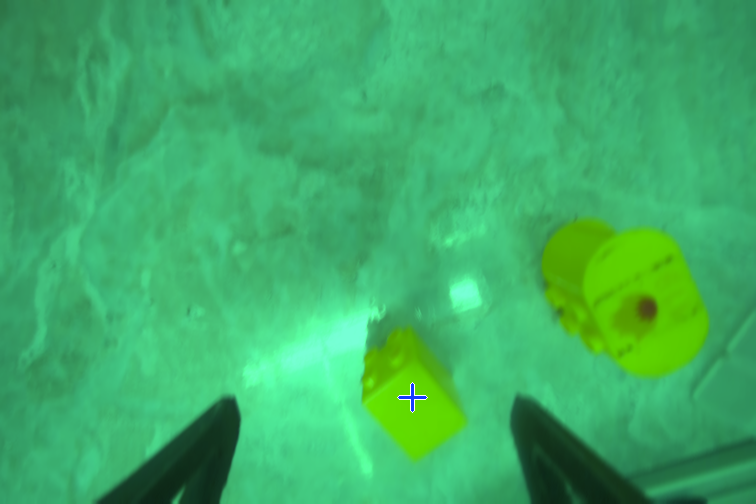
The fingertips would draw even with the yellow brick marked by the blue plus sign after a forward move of 2.3 centimetres.
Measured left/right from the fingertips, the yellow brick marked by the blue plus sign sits 1.7 centimetres right.
